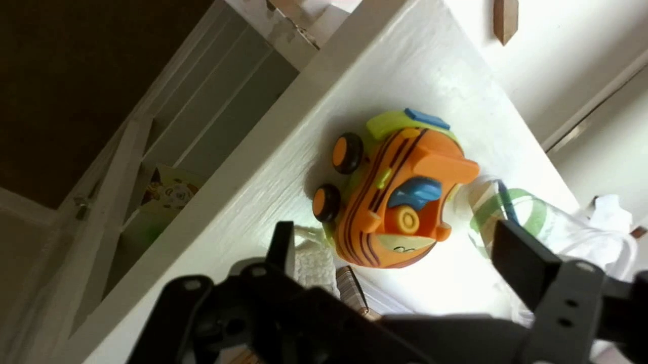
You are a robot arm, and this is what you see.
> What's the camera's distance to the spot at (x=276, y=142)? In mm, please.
263 millimetres
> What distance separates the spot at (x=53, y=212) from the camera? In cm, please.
131.5 centimetres
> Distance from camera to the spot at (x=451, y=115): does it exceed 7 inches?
Yes
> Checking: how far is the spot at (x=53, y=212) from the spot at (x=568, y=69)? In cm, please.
155.6 centimetres
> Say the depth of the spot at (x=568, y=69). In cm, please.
57.7 centimetres
